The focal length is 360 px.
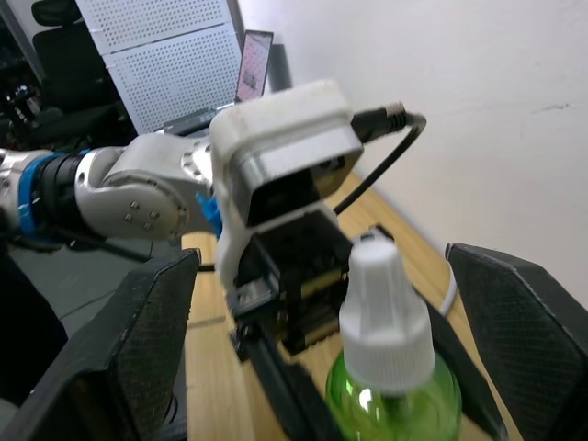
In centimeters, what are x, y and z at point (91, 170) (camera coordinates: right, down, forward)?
(-13.1, -3.3, 22.9)

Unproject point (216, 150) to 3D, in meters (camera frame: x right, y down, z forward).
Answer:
(-0.027, -0.025, 0.125)

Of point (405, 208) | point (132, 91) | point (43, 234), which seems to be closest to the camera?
point (43, 234)

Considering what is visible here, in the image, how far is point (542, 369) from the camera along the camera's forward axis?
0.066 m

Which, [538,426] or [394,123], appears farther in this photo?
[394,123]

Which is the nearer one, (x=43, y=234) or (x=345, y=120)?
(x=345, y=120)

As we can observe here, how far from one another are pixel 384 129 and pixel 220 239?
0.315 feet

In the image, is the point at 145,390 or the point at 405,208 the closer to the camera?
the point at 145,390

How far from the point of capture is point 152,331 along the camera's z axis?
2.80 inches

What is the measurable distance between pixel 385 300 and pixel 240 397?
285mm

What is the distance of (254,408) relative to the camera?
0.324 metres

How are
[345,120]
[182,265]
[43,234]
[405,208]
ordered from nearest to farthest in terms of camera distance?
[182,265], [345,120], [43,234], [405,208]

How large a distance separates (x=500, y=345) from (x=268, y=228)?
0.350ft

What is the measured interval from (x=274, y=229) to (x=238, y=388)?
241 millimetres

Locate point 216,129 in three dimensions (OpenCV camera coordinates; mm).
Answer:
(-26, -31, 120)

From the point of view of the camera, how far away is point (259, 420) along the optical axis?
1.034ft

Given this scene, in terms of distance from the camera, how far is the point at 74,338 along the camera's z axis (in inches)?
2.52

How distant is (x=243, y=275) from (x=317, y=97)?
0.302 ft

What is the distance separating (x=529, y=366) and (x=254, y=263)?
11.7 centimetres

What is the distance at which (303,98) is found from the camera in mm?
121

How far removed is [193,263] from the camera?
0.318ft

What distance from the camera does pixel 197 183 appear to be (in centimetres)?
21.4

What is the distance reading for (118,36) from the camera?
1.036 meters
